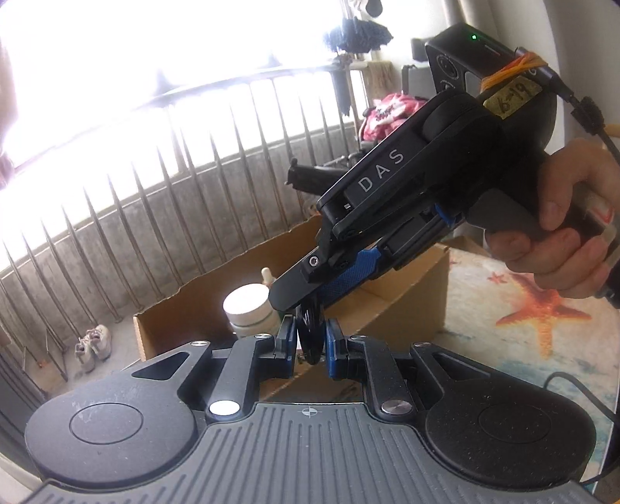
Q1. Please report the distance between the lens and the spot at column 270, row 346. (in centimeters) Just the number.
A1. 10.3

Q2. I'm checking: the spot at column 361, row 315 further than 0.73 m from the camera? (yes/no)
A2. no

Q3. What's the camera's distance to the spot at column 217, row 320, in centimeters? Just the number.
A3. 37.3

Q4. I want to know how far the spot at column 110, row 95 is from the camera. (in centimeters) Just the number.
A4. 105.3

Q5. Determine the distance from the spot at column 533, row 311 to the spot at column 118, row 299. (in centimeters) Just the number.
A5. 174.9

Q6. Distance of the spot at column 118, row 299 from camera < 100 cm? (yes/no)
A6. no

